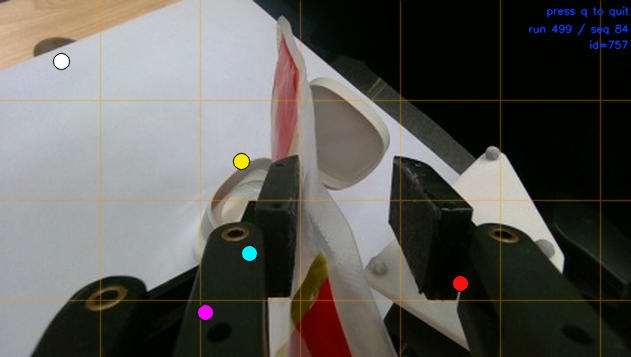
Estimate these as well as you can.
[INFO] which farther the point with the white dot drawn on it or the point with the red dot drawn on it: point with the white dot drawn on it
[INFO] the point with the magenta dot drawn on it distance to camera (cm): 5.2
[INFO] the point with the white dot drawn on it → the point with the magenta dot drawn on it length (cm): 38.6
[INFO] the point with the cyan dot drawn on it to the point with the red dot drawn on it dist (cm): 5.3
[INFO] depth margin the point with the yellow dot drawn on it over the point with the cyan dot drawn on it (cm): 28.7
